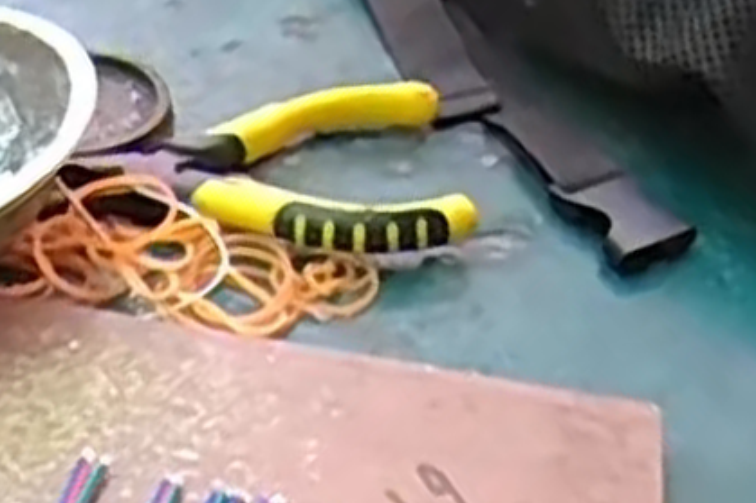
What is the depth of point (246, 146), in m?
0.441
